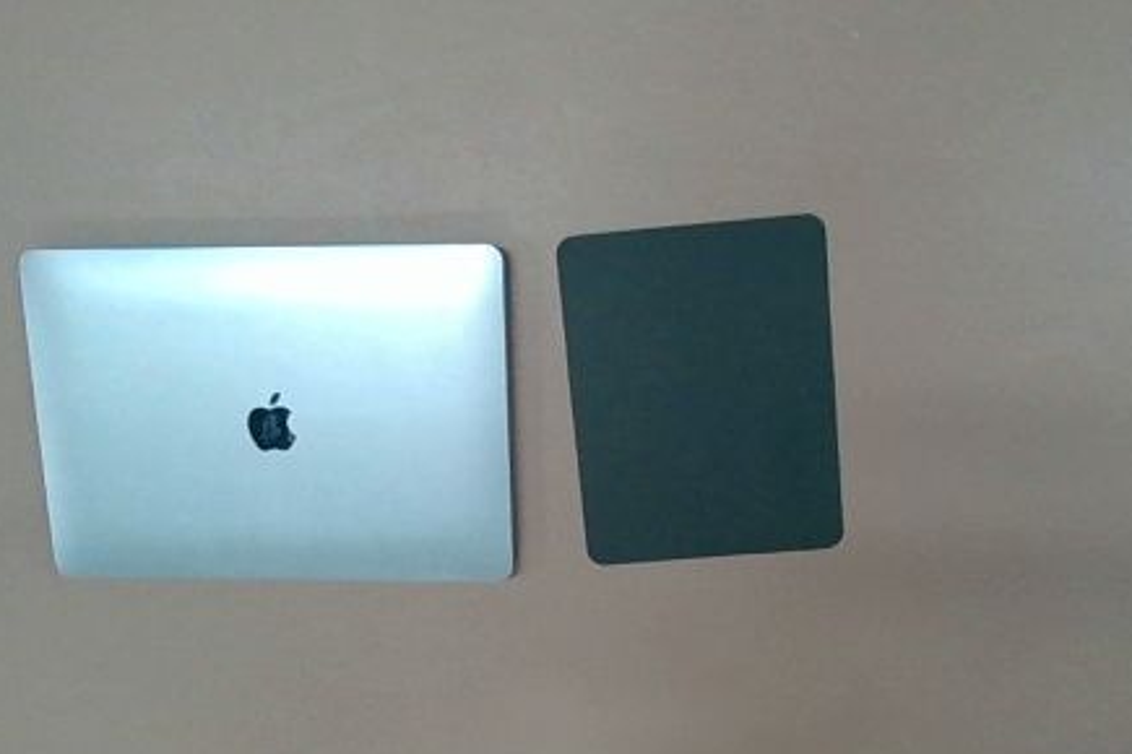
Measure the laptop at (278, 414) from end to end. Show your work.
Physical size: about 30.3 cm
Endpoints: (36, 418), (505, 412)
Size in pixels = sqrt((505 - 36)^2 + (418 - 412)^2) = 469 px
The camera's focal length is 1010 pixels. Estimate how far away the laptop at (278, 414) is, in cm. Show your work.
Distance = focal length * physical size / size in pixels = 1010 * 30.3 / 469 = 65.3 cm
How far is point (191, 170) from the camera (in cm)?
61.6
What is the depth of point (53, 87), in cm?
61.0
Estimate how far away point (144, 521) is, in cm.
65.1
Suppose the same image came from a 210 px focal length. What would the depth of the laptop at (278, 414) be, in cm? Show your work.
Distance = focal length * physical size / size in pixels = 210 * 30.3 / 469 = 13.6 cm
